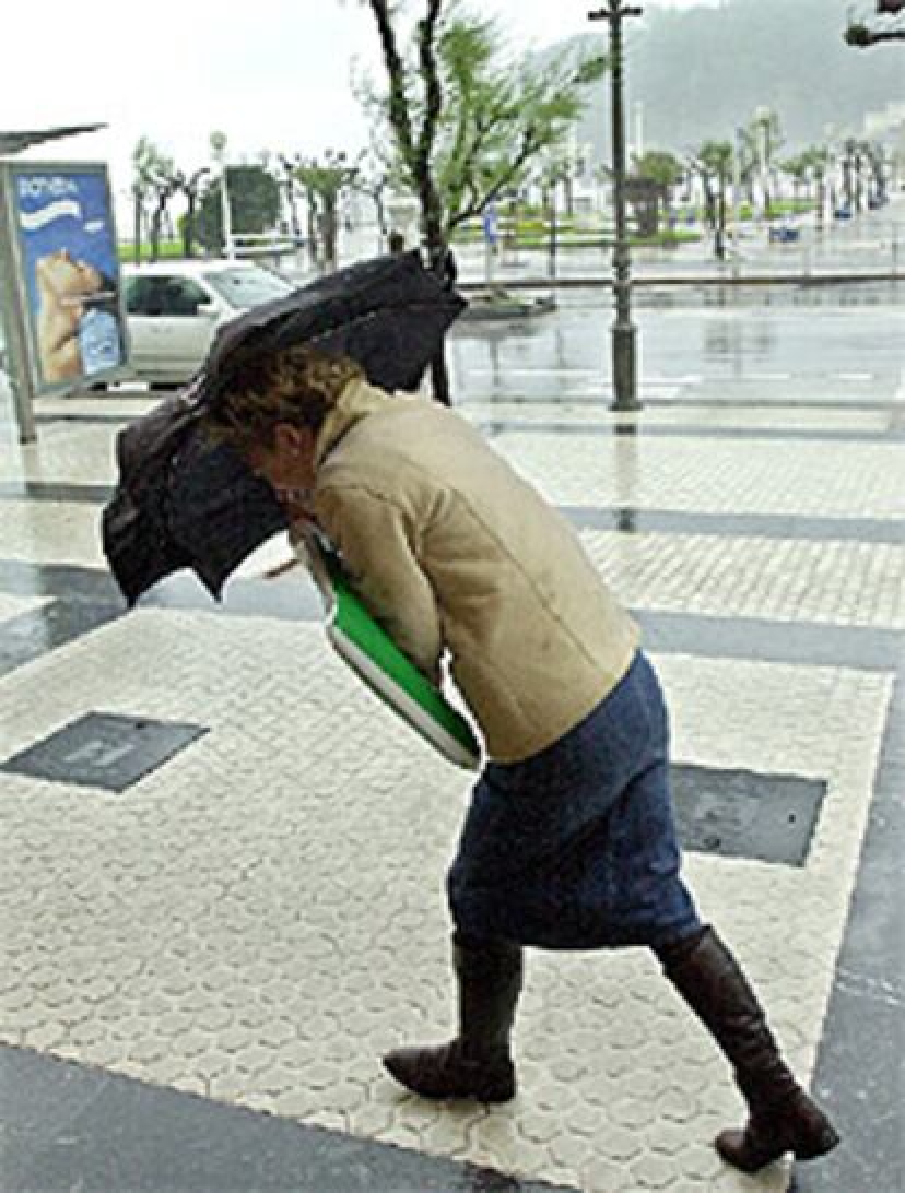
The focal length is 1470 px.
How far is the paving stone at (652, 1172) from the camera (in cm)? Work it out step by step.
Opposite edges: (630, 1176), (677, 1176)
True size ≈ 9.4 cm
Apparent size = 677 − 630 = 47 px
Depth = focal length × true size ÷ apparent size = 1470 × 9.4 ÷ 47 = 294.0 cm
